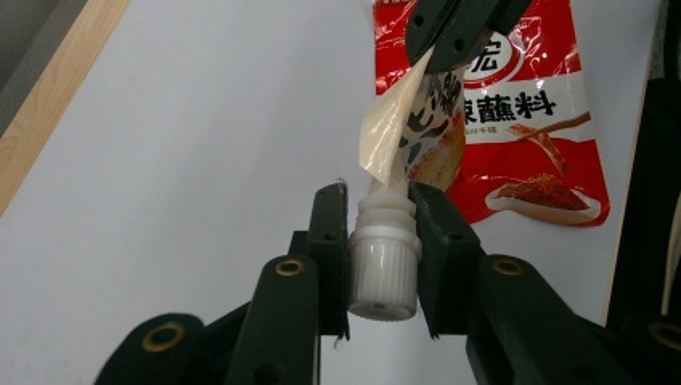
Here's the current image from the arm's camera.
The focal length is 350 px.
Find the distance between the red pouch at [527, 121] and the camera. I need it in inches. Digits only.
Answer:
10.1
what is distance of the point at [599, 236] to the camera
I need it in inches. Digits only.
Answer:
9.4
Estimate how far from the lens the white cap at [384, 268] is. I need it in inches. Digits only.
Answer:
3.1
